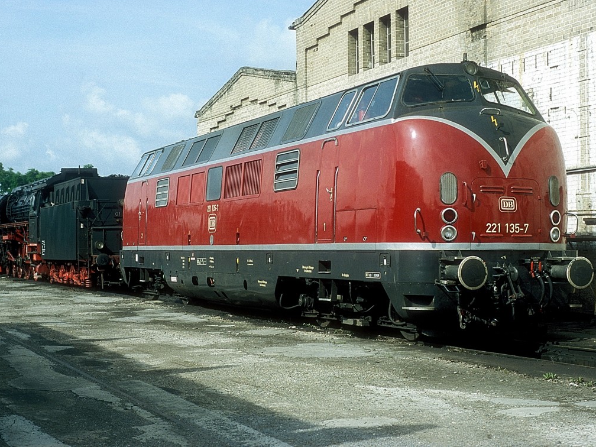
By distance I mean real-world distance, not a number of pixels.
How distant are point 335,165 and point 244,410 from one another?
17.0 ft

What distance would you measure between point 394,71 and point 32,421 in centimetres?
1695

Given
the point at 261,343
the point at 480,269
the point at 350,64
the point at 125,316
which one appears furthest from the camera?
the point at 350,64

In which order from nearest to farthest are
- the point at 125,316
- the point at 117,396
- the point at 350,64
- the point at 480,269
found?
the point at 117,396, the point at 480,269, the point at 125,316, the point at 350,64

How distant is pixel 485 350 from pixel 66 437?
6237mm

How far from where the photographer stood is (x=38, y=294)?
21.6m

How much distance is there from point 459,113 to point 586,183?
628cm

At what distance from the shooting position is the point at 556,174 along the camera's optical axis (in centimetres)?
1042

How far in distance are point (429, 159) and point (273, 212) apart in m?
3.85

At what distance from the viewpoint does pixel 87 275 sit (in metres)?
23.5

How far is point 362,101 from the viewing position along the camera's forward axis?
10.9 m

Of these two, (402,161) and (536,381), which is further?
(402,161)

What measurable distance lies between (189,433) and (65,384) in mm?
2608

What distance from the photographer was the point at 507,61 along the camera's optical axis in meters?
16.9

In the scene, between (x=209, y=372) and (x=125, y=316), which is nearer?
(x=209, y=372)

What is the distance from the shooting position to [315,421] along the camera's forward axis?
6.18 metres

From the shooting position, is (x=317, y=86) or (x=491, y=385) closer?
(x=491, y=385)

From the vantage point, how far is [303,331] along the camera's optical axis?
12237 mm

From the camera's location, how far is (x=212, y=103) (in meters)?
32.2

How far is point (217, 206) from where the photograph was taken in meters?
14.7

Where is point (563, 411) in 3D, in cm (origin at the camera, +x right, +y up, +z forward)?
(229, -163, 635)

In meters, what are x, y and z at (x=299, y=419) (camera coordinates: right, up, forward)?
(0.01, -1.65, 6.26)

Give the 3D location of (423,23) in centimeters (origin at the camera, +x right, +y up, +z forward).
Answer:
(336, 538, 1986)
